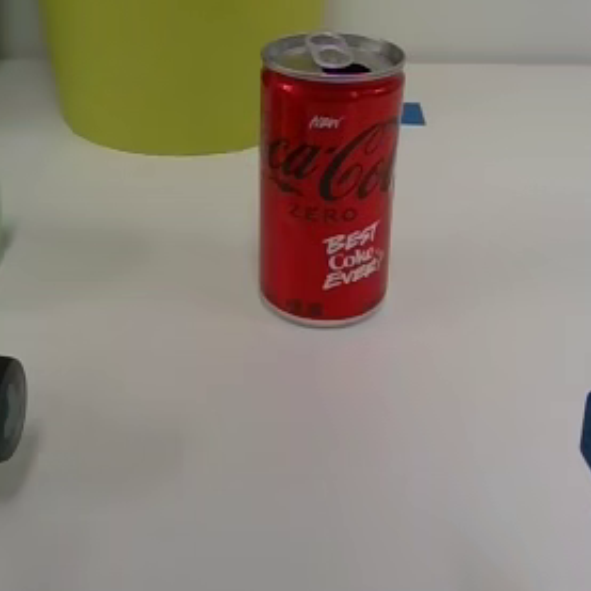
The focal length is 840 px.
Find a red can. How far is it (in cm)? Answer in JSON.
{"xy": [329, 139], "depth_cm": 28.7}
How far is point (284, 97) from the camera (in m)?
0.287
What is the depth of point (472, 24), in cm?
61.6
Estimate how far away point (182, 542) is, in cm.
23.7
